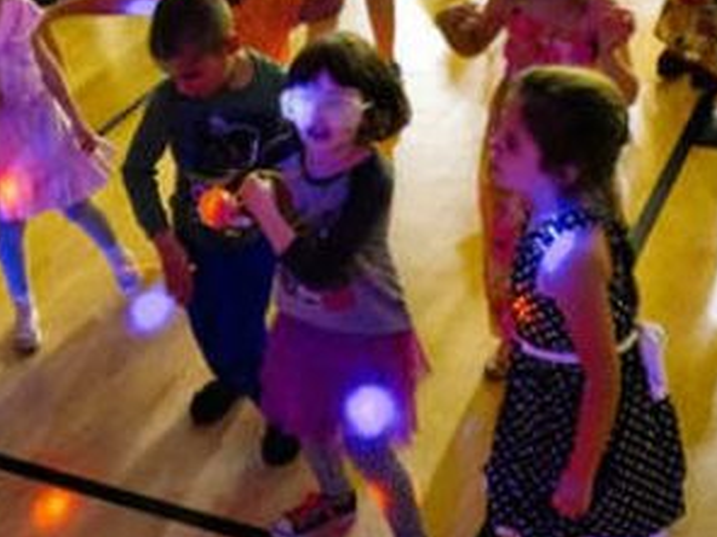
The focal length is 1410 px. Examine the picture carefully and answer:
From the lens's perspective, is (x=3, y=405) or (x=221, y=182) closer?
(x=221, y=182)

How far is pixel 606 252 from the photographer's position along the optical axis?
244cm

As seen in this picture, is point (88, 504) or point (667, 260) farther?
point (667, 260)

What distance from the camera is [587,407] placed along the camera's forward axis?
8.04 ft

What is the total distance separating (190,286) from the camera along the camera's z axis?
311cm

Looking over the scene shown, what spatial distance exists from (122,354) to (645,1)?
3113mm

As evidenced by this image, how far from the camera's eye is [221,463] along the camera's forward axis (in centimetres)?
356

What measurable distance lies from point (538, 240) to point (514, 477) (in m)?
0.46

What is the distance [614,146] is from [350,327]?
68 cm

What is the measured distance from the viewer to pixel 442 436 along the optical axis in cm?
363

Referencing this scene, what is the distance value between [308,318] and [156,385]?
1122 millimetres

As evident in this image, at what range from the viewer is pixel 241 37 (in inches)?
142

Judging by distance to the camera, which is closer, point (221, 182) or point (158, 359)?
point (221, 182)

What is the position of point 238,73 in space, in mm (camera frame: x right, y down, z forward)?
(-260, -425, 3061)

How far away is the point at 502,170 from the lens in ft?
8.25

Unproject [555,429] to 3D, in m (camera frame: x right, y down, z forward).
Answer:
(0.34, 0.28, 2.56)

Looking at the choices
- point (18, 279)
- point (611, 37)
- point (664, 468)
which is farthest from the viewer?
point (18, 279)

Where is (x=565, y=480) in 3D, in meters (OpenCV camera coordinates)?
(0.35, 0.36, 2.52)

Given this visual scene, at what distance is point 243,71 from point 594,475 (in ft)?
3.78

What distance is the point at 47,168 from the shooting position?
12.5 ft

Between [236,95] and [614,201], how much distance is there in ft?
3.07

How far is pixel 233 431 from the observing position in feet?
12.1

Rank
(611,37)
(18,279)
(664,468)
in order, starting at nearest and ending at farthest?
1. (664,468)
2. (611,37)
3. (18,279)
